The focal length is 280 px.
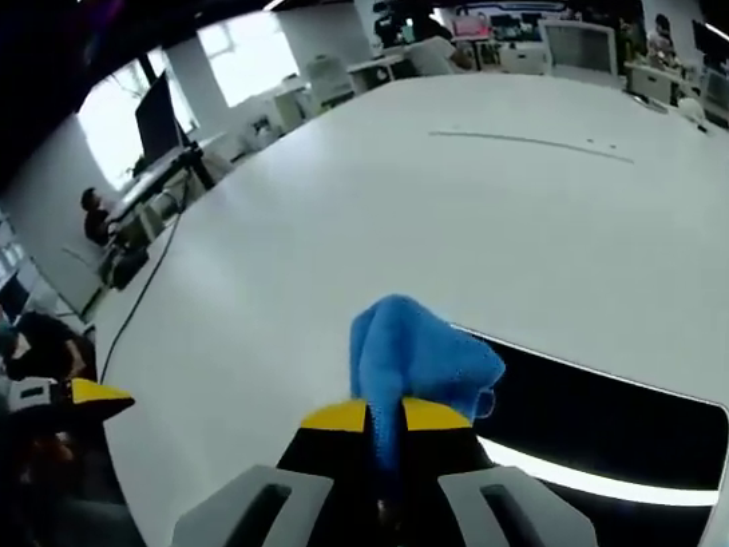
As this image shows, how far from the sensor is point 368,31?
15.017ft

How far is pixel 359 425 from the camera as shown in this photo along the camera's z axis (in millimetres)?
82

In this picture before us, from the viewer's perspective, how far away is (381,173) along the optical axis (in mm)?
326

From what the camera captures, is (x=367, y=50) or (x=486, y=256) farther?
(x=367, y=50)

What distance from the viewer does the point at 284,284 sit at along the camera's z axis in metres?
0.236

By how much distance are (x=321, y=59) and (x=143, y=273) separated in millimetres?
3593

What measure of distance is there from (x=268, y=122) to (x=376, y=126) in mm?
4858

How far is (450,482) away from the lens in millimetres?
54

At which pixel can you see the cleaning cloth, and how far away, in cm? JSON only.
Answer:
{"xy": [415, 355], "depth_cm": 11.3}

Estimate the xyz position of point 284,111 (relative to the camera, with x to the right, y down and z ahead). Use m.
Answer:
(-1.293, -2.573, 3.846)

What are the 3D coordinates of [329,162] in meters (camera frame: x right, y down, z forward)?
(-0.054, -0.172, 0.412)

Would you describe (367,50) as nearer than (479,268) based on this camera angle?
No

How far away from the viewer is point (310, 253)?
0.254 meters

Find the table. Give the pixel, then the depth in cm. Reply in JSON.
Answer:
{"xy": [462, 214], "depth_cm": 22.7}

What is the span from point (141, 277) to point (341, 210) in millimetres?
394

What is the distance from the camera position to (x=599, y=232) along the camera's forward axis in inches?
6.45

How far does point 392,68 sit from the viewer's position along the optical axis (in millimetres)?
3060

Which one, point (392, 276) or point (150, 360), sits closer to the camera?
point (392, 276)

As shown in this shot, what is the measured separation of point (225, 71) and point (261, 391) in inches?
209.82

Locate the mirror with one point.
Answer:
(609, 415)
